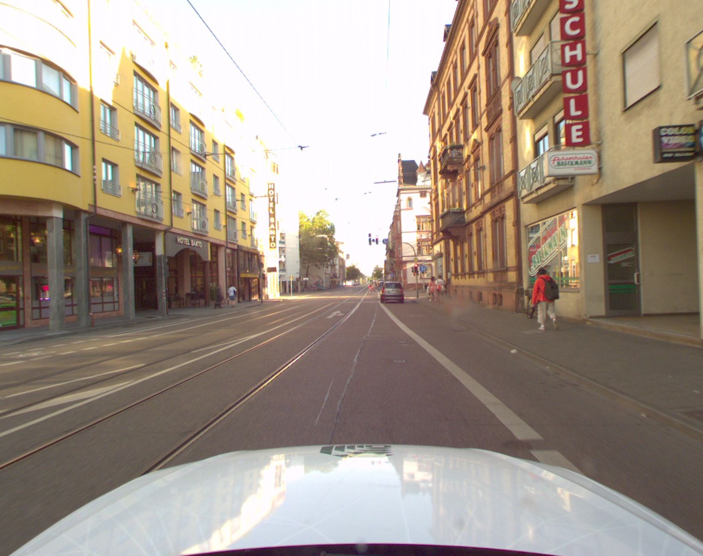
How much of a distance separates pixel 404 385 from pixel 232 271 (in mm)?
34552

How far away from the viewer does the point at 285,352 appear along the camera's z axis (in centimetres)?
1082

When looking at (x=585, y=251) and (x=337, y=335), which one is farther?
(x=337, y=335)

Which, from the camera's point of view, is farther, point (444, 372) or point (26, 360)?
point (26, 360)

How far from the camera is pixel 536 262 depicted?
15.4 m

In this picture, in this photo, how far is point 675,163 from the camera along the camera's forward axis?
7990 millimetres

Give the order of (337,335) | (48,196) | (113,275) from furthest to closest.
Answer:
(113,275), (48,196), (337,335)

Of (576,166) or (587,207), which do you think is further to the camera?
(587,207)

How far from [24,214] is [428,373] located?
54.8 feet

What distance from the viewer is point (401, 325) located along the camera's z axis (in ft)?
51.9

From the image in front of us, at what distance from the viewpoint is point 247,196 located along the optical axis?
4331 cm

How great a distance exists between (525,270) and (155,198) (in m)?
20.6

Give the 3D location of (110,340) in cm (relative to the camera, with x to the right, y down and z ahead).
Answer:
(-929, 238, 1664)

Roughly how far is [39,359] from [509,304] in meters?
16.3

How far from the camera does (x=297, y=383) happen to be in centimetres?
735

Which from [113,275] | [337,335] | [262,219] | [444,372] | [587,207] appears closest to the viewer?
[444,372]

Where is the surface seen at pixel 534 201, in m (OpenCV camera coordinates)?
(6.31, -2.58, 14.96)

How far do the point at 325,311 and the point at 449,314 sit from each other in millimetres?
8370

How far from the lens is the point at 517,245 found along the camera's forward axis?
16.7 meters

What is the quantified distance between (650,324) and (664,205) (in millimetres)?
4117

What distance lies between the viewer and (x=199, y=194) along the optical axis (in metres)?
30.7

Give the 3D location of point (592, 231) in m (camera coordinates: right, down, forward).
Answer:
(6.47, -1.22, 11.70)

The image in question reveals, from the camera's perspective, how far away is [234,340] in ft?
46.0
